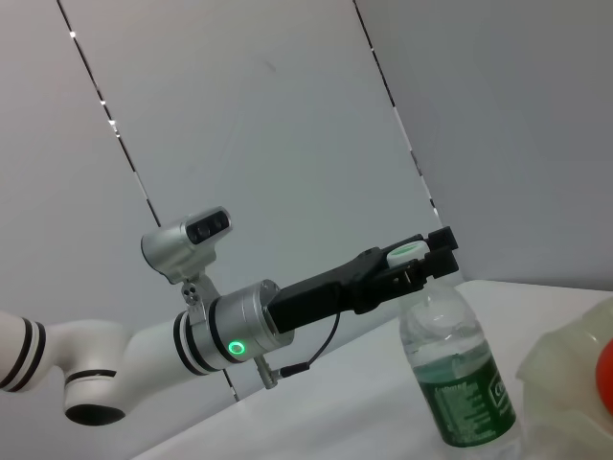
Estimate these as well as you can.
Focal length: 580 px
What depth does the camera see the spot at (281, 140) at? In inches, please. 33.2 in.
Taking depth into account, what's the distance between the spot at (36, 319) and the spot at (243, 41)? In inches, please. It's about 18.2 in.
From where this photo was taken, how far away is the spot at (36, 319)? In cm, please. Roughly 73.4 cm from the viewpoint.
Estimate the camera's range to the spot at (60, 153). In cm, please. I'd estimate 74.2 cm.
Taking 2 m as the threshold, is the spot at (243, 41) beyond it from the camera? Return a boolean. false
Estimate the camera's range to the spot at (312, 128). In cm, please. It's roughly 85.9 cm from the lens.
